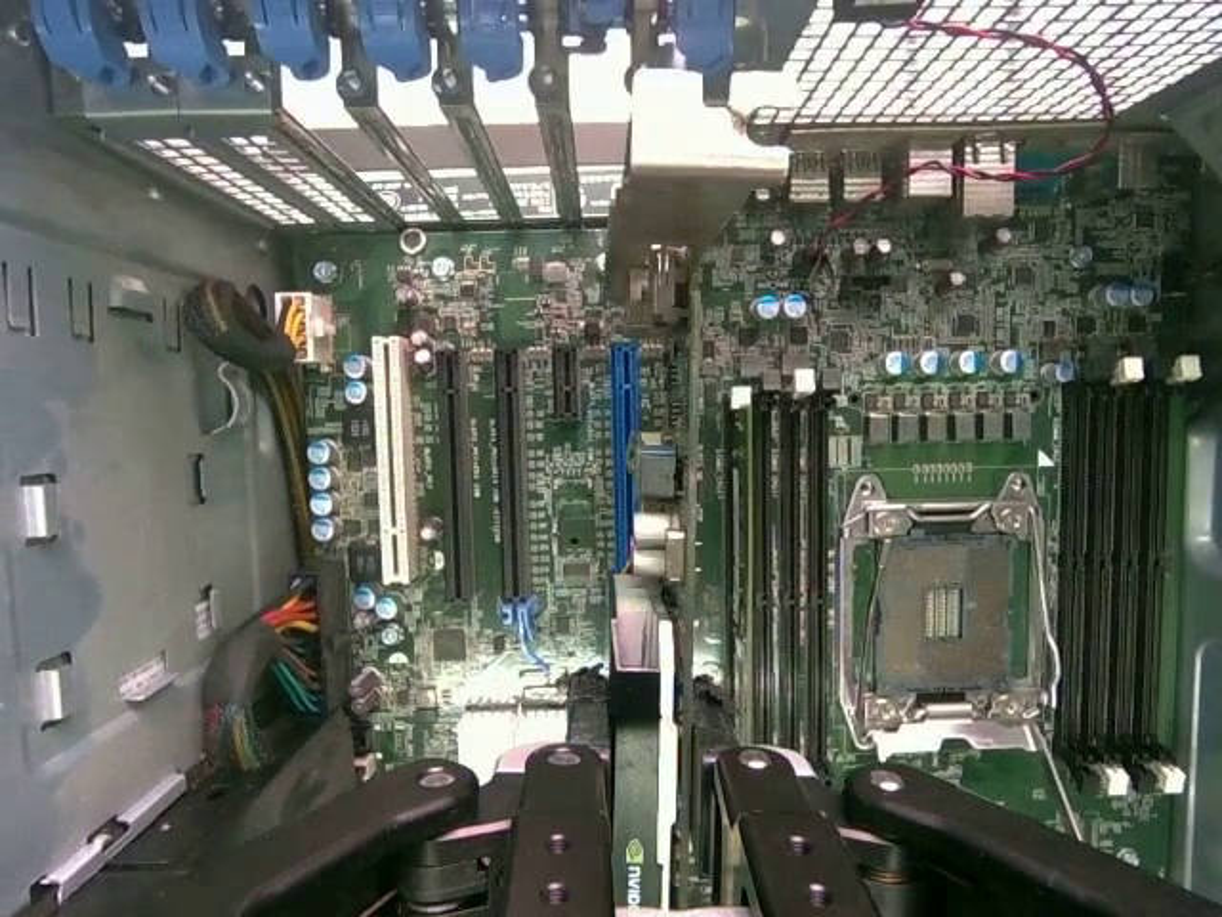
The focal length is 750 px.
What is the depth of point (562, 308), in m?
0.268
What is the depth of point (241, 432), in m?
0.239
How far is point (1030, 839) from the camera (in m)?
0.085
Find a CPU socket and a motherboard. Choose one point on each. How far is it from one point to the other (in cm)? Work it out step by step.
CPU socket: pixel (944, 616), depth ~ 27.7 cm
Motherboard: pixel (884, 405), depth ~ 27.1 cm
Gap in the image plane ~ 8.1 cm
Depth gap = 27.7 - 27.1 = 0.6 cm
Total distance = sqrt(gap in the image plane**2 + depth gap**2) = sqrt(8.1**2 + 0.6**2) = 8.1 cm
